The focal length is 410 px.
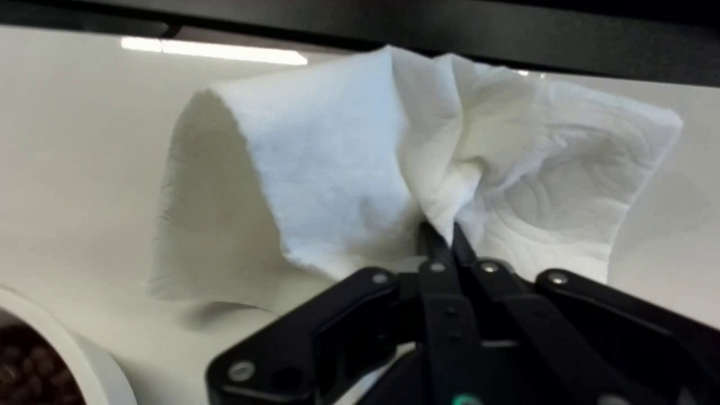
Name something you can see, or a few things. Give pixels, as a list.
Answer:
- nearby bowl [90, 360]
- napkin [388, 168]

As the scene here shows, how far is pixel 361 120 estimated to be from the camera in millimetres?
153

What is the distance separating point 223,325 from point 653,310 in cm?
16.8

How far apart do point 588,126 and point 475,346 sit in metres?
0.103

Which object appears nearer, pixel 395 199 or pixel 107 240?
pixel 395 199

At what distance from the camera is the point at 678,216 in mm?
178

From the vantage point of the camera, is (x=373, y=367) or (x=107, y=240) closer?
(x=373, y=367)

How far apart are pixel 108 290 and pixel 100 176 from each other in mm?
60

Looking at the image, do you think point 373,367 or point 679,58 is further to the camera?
point 679,58

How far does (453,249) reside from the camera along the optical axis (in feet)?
0.472

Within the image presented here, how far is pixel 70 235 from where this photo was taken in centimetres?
21.3

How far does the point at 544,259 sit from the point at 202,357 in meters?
0.157

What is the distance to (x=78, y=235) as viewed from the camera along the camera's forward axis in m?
0.212

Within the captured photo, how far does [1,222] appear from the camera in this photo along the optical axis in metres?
0.223

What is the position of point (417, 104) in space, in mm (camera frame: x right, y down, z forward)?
(21, -39, 160)

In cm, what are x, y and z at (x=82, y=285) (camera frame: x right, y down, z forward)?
(-13.9, 4.1, 20.6)

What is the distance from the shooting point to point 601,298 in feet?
0.364

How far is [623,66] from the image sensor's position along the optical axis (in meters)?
0.237
